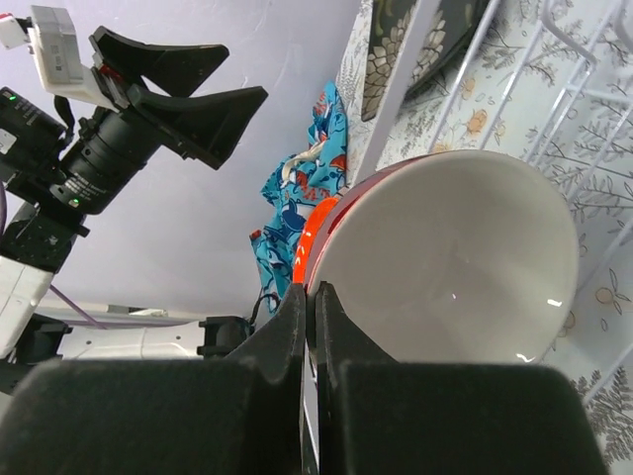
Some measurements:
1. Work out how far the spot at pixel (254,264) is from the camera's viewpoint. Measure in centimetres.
90.1 centimetres
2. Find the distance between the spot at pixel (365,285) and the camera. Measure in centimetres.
17.7 centimetres
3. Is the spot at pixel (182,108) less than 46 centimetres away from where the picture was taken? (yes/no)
yes
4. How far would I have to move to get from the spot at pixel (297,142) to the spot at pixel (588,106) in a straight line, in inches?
22.6 inches
